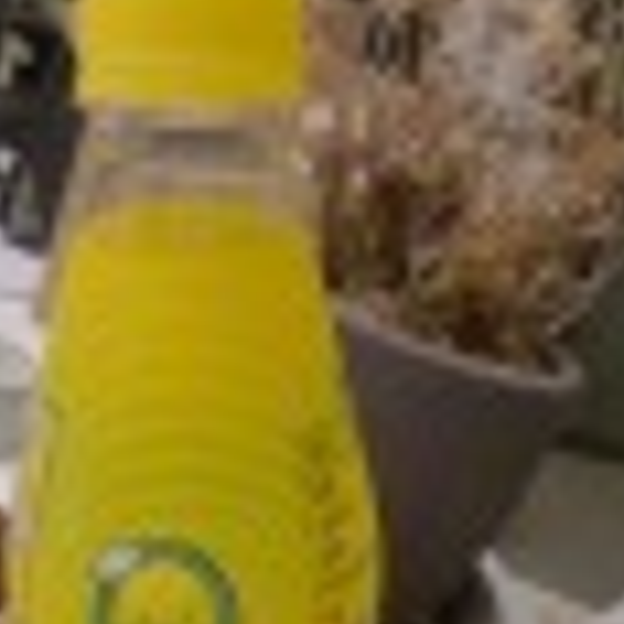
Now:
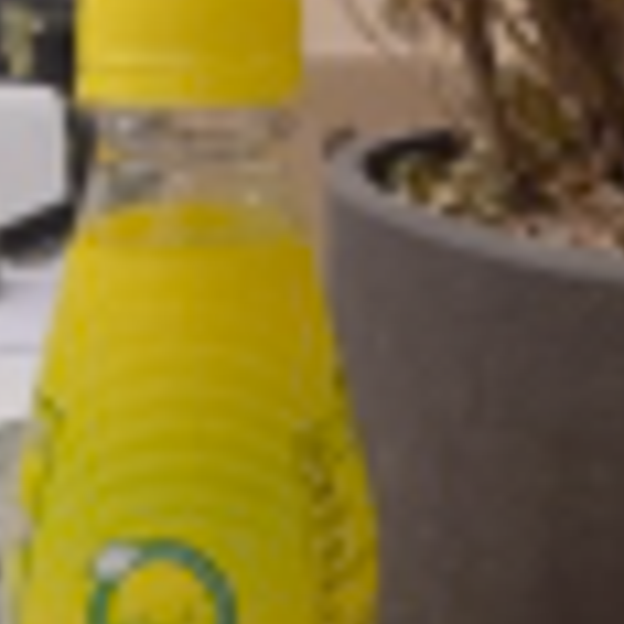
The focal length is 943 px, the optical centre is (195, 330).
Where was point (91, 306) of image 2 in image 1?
moved
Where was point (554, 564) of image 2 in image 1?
hidden
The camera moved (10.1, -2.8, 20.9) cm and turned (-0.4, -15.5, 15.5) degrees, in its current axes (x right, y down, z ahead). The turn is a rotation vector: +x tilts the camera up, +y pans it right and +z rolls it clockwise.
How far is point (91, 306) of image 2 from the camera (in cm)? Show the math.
Same point in image 1: it moved, so can't triangulate
Estimated depth ≈ 10.6 cm
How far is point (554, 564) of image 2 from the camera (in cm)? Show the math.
Same point in image 1: hidden, so can't triangulate
Estimated depth ≈ 23.5 cm
